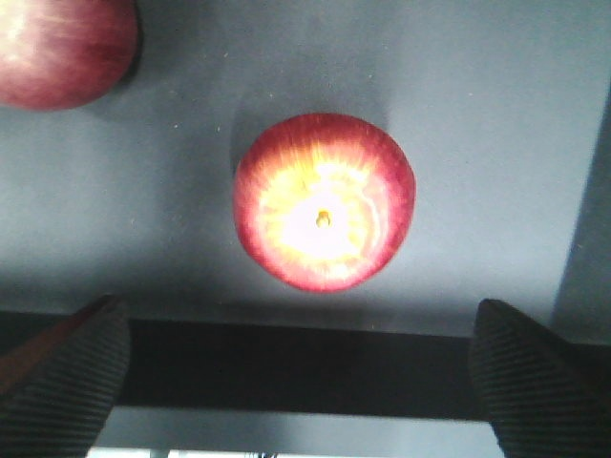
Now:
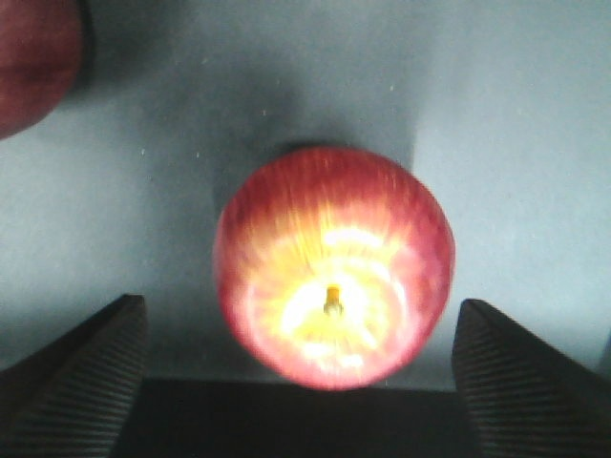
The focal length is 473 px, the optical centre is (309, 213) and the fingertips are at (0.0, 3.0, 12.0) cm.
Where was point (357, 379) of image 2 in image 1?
[342, 281]
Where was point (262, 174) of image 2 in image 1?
[270, 130]
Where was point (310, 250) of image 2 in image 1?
[306, 174]
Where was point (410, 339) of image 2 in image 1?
[382, 246]
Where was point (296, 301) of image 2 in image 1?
[295, 215]
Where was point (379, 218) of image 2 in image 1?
[355, 151]
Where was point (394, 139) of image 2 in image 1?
[373, 117]
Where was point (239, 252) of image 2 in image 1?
[253, 179]
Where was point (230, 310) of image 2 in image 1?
[247, 227]
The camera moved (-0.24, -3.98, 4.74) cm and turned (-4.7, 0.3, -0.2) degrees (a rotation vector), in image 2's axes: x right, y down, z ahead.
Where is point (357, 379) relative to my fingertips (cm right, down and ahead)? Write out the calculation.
Match in image 1: (342, 281)
Lens distortion: small
Corrected for the turn = (342, 281) rotated by (4.7, -0.3, 0.2) degrees = (339, 242)
Parallax in y = 242 - 379 = -137 px
Pixels from centre = 242 - 213 = 29 px
Depth = (focal length * move down - pixels from centre * move ahead) / parallax = (473 * (-3.98) - 29 * 4.74) / (-137) = (-1882.54 - 137.46) / (-137) = -2020 / (-137) = 14.7 cm
Right of the camera = (x - centre x) * depth / focal length = (357 - 309) * 14.7 / 473 = 1.5 cm
Down from the camera = (y - centre y) * depth / focal length = (379 - 213) * 14.7 / 473 = 5.2 cm
Offset = (right, down, depth) - fingertips = (1.5, 5.2, 14.7) - (0.0, 3.0, 12.0) = (1.5, 2.2, 2.7) cm
Between the fingers? no
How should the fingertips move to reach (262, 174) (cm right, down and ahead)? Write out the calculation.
Match in image 1: (270, 130)
Lens distortion: small
Corrected for the turn = (270, 130) rotated by (4.7, -0.3, 0.2) degrees = (267, 89)
Parallax in y = 89 - 174 = -85 px
Pixels from centre = 89 - 213 = -124 px
Depth = (focal length * move down - pixels from centre * move ahead) / parallax = (473 * (-3.98) - (-124) * 4.74) / (-85) = (-1882.54 - (-587.76)) / (-85) = -1294.78 / (-85) = 15.2 cm
Right of the camera = (x - centre x) * depth / focal length = (262 - 309) * 15.2 / 473 = -1.5 cm
Down from the camera = (y - centre y) * depth / focal length = (174 - 213) * 15.2 / 473 = -1.3 cm
Offset = (right, down, depth) - fingertips = (-1.5, -1.3, 15.2) - (0.0, 3.0, 12.0) = (-1.5, -4.3, 3.2) cm
Between the fingers? no
